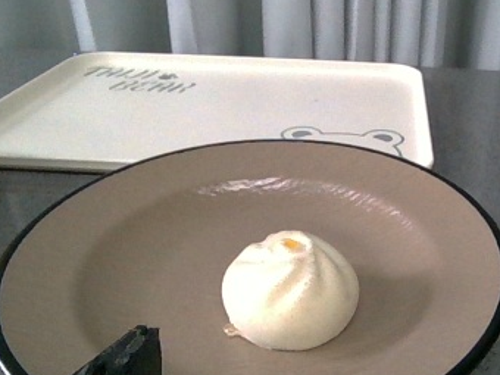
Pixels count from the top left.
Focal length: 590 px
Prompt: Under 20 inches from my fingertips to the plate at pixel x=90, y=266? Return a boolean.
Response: True

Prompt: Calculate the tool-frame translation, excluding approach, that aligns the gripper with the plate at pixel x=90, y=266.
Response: Left: 4.9 inches and down: 3.5 inches

